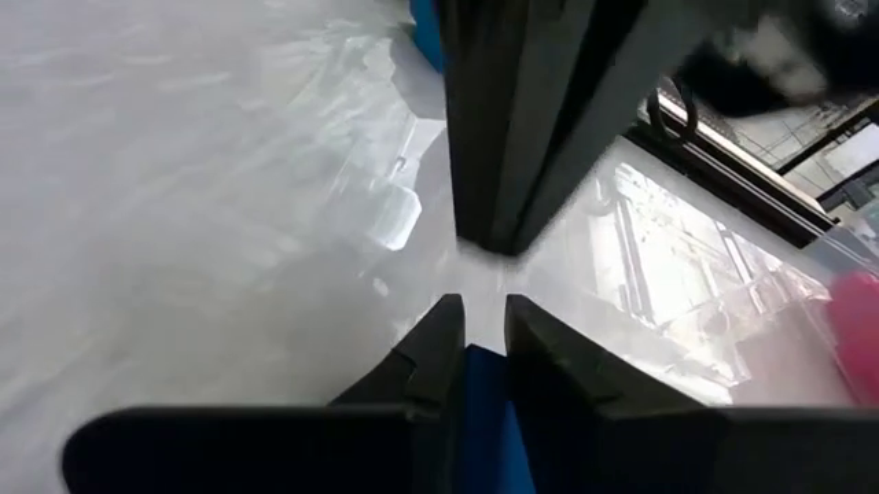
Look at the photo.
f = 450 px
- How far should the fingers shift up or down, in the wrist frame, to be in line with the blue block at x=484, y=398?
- down: 4 mm
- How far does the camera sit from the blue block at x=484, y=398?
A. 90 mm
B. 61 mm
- A
